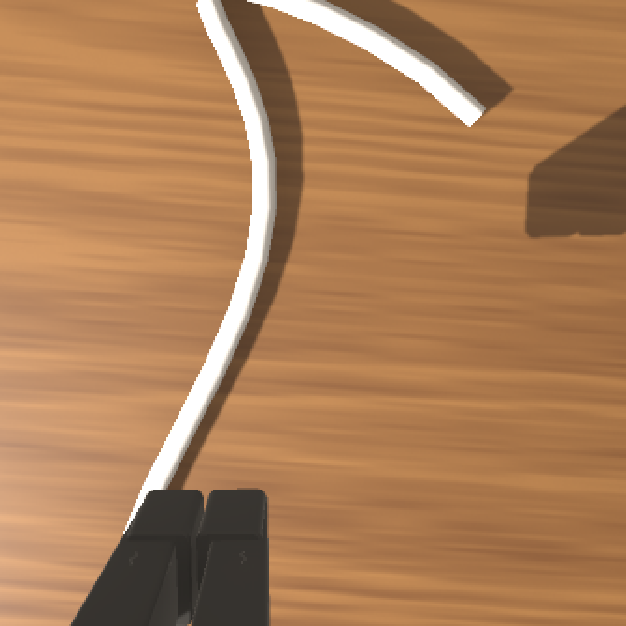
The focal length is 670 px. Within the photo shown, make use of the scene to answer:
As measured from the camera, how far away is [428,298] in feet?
0.60

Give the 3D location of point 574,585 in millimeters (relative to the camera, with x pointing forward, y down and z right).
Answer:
(198, 76, 74)

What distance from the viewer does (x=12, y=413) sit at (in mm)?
183

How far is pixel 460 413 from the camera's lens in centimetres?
18.8

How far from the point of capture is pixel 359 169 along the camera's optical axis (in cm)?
17.5

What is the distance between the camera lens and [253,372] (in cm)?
18.3

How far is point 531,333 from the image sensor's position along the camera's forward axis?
18.5 centimetres

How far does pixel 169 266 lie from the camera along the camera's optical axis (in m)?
0.18

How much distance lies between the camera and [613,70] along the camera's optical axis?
17.4cm

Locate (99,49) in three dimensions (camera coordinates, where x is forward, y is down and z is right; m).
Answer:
(0.167, -0.067, -0.055)

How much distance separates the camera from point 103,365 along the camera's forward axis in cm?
18.1
